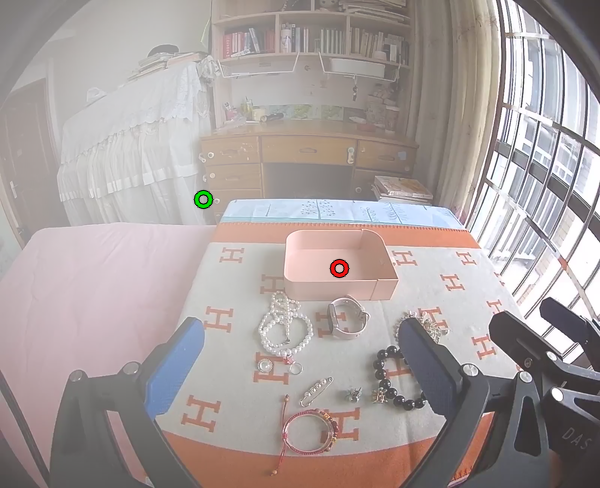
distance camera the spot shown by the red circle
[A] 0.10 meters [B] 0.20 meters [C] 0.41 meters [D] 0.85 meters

C

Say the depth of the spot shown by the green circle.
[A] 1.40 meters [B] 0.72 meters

A

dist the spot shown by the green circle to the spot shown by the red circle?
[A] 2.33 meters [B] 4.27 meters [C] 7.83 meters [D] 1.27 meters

D

